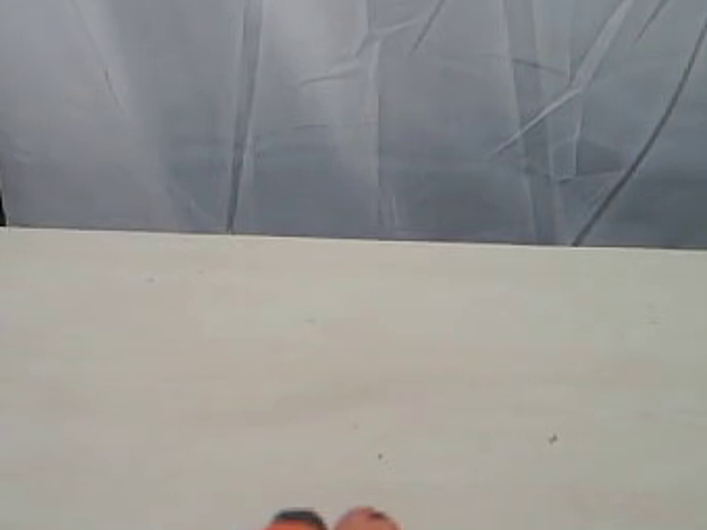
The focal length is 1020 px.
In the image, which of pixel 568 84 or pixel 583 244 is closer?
pixel 568 84

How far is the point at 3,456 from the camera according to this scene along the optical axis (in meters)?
0.471

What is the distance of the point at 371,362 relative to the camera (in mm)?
554

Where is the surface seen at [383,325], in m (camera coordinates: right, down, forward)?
(0.018, 0.035, 0.593)

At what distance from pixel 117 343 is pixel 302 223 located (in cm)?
30.7

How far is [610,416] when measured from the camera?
1.673 ft

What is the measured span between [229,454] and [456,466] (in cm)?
10.6

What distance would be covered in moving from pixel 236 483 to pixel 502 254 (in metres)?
0.295

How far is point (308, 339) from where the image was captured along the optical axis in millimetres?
574

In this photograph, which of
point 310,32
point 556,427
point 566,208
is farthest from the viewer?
point 566,208

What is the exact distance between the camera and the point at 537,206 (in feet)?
2.767

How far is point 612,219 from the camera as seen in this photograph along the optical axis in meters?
0.843

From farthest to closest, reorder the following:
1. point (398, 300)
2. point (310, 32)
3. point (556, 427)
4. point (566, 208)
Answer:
point (566, 208)
point (310, 32)
point (398, 300)
point (556, 427)

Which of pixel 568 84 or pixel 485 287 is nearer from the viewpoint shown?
pixel 485 287

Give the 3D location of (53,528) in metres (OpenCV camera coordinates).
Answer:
(-0.127, 0.112, 0.426)

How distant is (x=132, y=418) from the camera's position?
19.72 inches

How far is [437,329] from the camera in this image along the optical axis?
1.932ft

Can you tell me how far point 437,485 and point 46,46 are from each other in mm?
506

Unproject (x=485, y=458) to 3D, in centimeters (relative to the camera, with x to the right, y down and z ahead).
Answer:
(6.2, 9.0, 47.6)

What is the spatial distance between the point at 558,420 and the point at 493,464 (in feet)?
0.167

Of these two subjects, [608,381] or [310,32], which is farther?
[310,32]

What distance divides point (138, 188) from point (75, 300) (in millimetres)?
231

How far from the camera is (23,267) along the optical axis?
65.7cm
